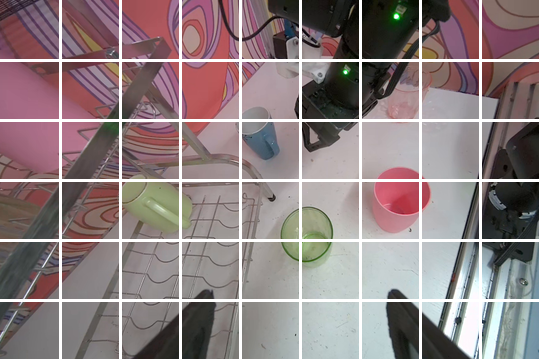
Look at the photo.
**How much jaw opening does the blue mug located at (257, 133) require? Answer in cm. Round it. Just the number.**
7

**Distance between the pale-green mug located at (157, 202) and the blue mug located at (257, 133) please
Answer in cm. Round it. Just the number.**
22

